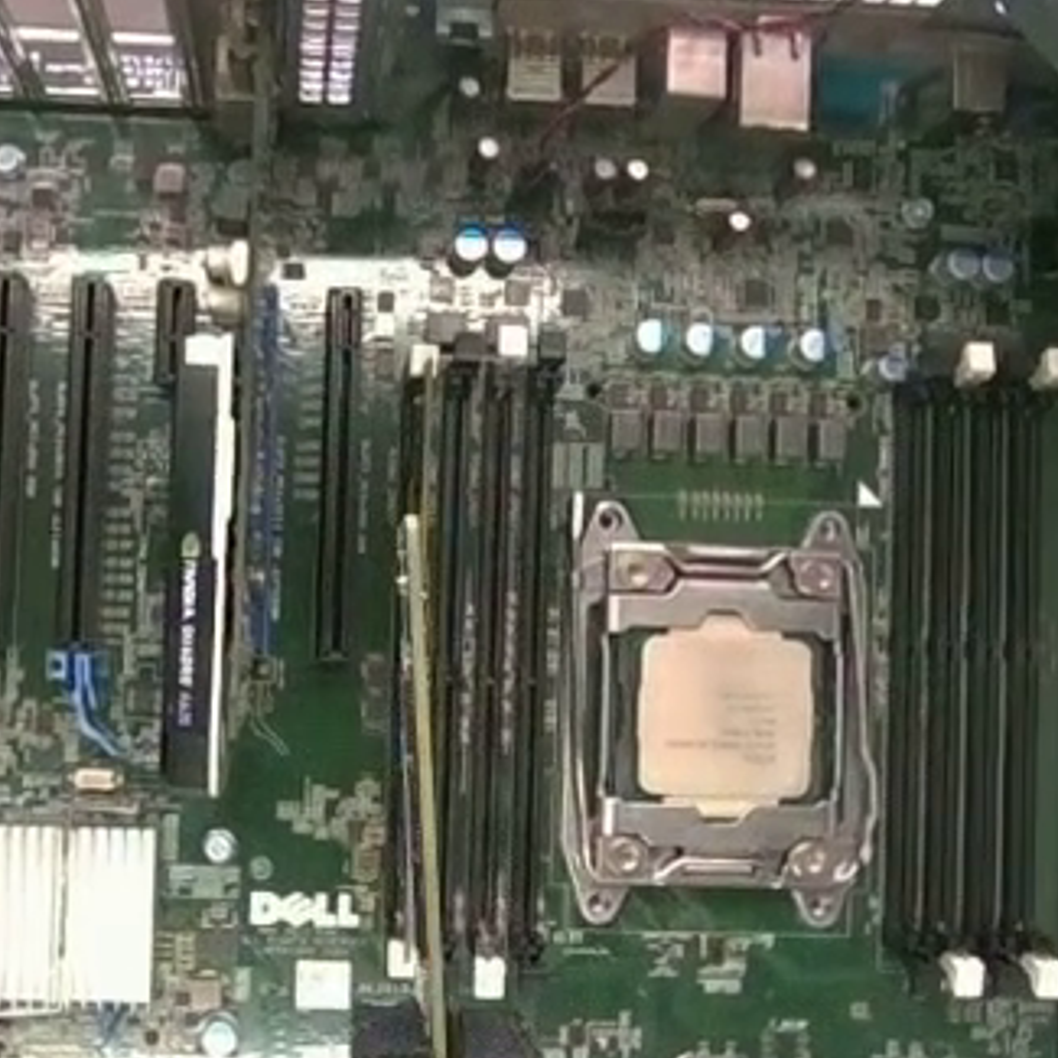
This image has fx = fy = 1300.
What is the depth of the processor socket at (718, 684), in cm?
31.9
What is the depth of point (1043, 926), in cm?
32.1
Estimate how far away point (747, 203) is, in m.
0.326
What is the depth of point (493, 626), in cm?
31.6
